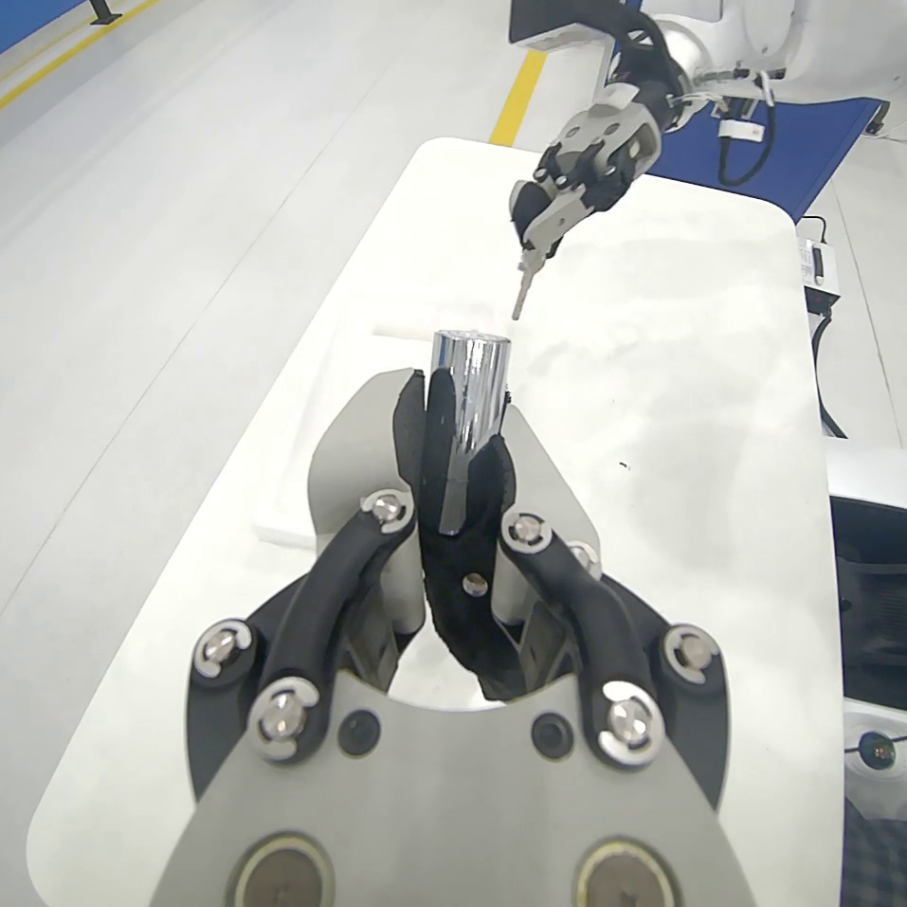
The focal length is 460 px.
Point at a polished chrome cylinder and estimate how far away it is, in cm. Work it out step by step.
Location: (474, 359)
Edge pixels: (454, 533), (472, 331)
Apparent span = sqrt((472 - 454)^2 + (533 - 331)^2) = 203 px
Actual span ≈ 4.8 cm
Distance from the camera = focal length * actual span / apparent span = 460 * 4.8 / 203 = 10.9 cm
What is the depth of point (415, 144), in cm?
180.2
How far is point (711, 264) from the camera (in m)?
0.618
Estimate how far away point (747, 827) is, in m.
0.316
